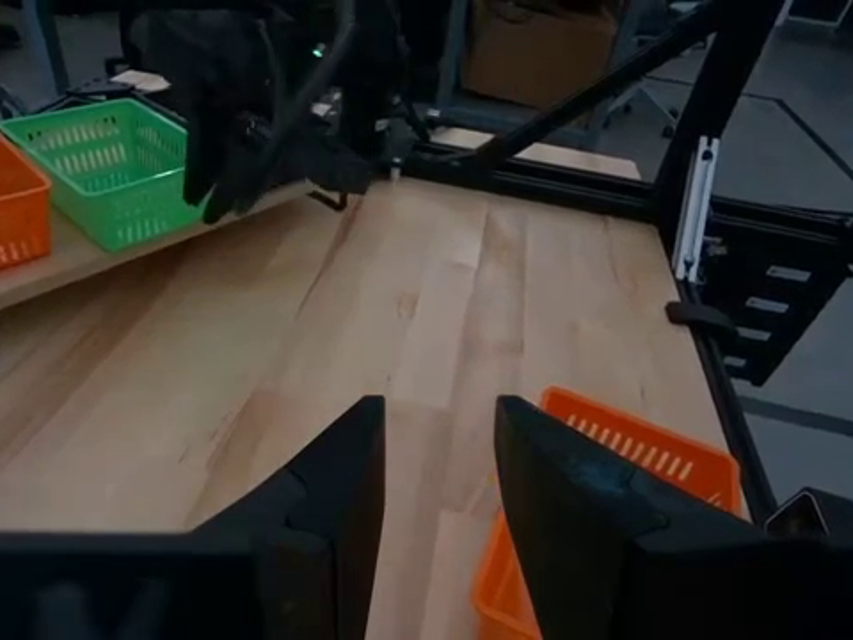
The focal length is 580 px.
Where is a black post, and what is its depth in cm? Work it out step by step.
Pixel: (749, 38)
Endpoints: (683, 108), (723, 126)
Size in pixels = √((723 - 683)² + (126 - 108)²) = 44 px
Physical size ≈ 4.5 cm
Distance from the camera = focal length · physical size / size in pixels = 580 · 4.5 / 44 = 59.3 cm
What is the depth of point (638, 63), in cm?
57.5
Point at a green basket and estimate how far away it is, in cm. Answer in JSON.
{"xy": [109, 148], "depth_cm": 53.0}
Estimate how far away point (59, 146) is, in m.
0.499
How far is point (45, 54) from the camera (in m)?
2.663
